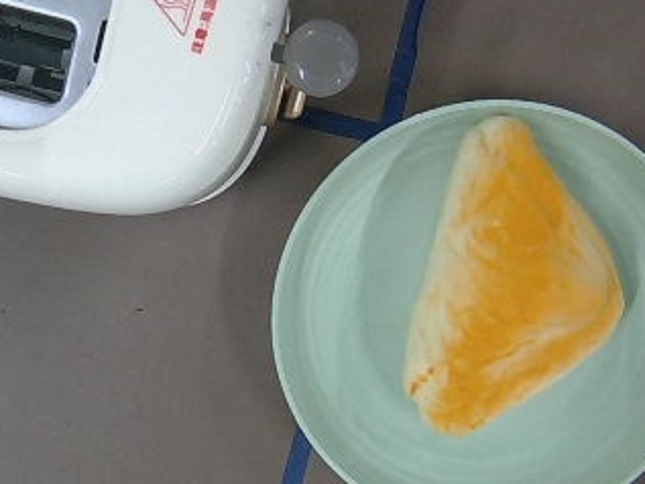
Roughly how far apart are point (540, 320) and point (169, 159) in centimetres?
19.8

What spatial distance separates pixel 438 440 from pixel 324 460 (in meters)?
0.056

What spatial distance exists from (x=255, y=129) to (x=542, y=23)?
7.38 inches

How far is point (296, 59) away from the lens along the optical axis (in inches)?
11.95

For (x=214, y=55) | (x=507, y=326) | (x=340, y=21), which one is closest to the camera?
(x=214, y=55)

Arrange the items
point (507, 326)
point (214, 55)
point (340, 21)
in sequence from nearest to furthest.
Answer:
1. point (214, 55)
2. point (507, 326)
3. point (340, 21)

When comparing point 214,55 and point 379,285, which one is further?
point 379,285

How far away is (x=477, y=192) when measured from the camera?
0.415m

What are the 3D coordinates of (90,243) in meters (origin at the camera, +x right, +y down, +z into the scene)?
(-0.111, 0.000, 0.443)

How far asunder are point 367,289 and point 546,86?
4.92 inches

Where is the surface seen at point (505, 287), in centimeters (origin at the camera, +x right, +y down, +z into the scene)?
(7.7, 2.0, 41.0)

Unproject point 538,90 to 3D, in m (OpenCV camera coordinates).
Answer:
(0.099, -0.070, 0.450)

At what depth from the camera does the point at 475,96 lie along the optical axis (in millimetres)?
448

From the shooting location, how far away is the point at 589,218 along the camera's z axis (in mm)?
434

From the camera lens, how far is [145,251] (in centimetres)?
44.5

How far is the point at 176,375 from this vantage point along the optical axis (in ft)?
1.480

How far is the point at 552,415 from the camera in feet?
1.509

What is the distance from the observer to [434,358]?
0.422m

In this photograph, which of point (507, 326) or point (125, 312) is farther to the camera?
point (125, 312)

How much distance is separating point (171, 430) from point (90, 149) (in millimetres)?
207

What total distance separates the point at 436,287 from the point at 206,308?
11.0 centimetres

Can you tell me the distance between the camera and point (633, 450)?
1.488 feet
